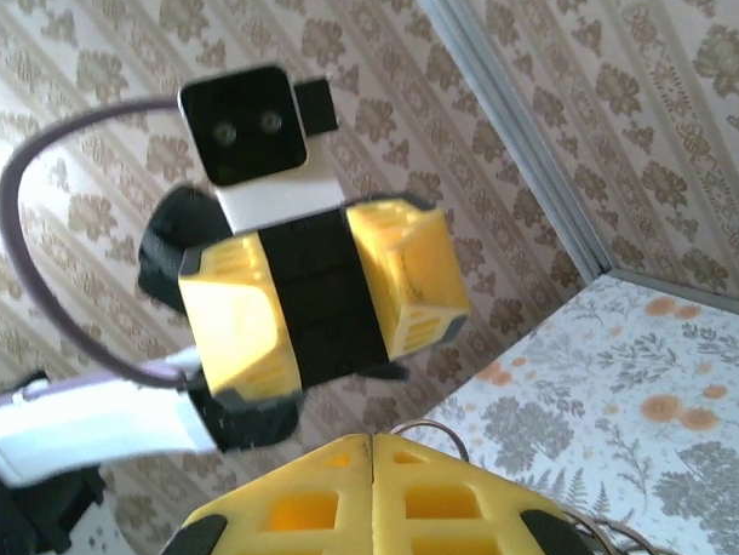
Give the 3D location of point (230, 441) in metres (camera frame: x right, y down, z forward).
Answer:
(-0.086, 0.102, 0.291)

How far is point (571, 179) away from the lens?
2.505ft

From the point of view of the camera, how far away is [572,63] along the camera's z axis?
1.920ft

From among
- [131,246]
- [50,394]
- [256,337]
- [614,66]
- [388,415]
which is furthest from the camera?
[388,415]

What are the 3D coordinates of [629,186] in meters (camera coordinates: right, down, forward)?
(0.358, -0.126, 0.650)

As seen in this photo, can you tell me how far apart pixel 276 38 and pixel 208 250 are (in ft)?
2.049

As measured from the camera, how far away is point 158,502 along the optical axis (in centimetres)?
79.1

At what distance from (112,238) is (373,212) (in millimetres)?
655

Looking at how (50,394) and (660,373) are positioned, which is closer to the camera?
(50,394)

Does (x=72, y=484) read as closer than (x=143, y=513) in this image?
Yes

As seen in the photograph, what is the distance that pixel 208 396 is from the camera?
284 mm

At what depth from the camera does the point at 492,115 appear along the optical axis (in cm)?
76.2

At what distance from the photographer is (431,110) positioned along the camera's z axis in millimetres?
748

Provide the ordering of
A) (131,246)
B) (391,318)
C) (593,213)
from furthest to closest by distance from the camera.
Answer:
(593,213)
(131,246)
(391,318)

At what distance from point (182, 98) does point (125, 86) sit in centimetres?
59.3

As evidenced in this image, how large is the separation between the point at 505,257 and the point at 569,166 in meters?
0.180

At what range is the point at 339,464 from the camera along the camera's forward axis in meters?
0.078

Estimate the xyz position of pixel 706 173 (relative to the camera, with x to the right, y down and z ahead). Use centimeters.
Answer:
(37.4, -11.5, 52.1)

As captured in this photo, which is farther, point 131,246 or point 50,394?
point 131,246

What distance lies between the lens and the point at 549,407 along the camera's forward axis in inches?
24.83

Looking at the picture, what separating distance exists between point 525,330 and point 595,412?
29.4 centimetres

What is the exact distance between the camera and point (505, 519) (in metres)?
0.061

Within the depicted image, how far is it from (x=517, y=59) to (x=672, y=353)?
17.52 inches
